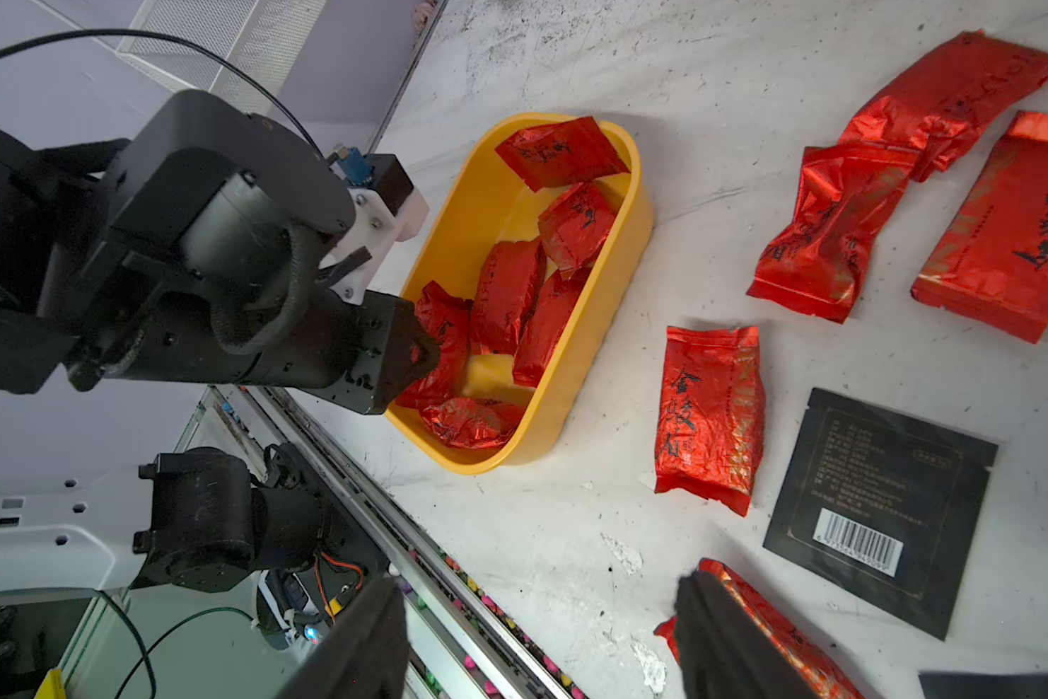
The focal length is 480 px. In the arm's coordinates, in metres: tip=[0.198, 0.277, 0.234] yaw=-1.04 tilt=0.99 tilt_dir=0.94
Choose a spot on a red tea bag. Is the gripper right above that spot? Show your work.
Red tea bag: pixel (853, 177)
Where the gripper would land: (742, 571)
Error right in the image ≈ 0.094 m
Error up in the image ≈ 0.188 m
Image right, in the arm's axes = (cos(yaw), sin(yaw)) = (cos(-1.04), sin(-1.04)) = (0.506, -0.862)
Image up, in the arm's axes = (-sin(yaw), cos(yaw)) = (0.862, 0.506)
Move = error right × image right + error up × image up = 0.094 × (0.506, -0.862) + 0.188 × (0.862, 0.506) = (0.210, 0.014) m
Goal = tip + move = (0.198, 0.277) + (0.210, 0.014) = (0.408, 0.291) m
Distance to move = √(0.210² + 0.014²) = 0.210 m
Lined up (within 0.02 m)? 0.210 ≥ 0.02, so no
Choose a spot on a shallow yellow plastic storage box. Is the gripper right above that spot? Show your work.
Shallow yellow plastic storage box: pixel (491, 212)
Where the gripper would land: (742, 571)
Error right in the image ≈ -0.160 m
Error up in the image ≈ 0.261 m
Image right, in the arm's axes = (cos(yaw), sin(yaw)) = (cos(-1.04), sin(-1.04)) = (0.506, -0.862)
Image up, in the arm's axes = (-sin(yaw), cos(yaw)) = (0.862, 0.506)
Move = error right × image right + error up × image up = -0.160 × (0.506, -0.862) + 0.261 × (0.862, 0.506) = (0.144, 0.270) m
Goal = tip + move = (0.198, 0.277) + (0.144, 0.270) = (0.342, 0.547) m
Distance to move = √(0.144² + 0.270²) = 0.306 m
Lined up (within 0.02 m)? 0.306 ≥ 0.02, so no
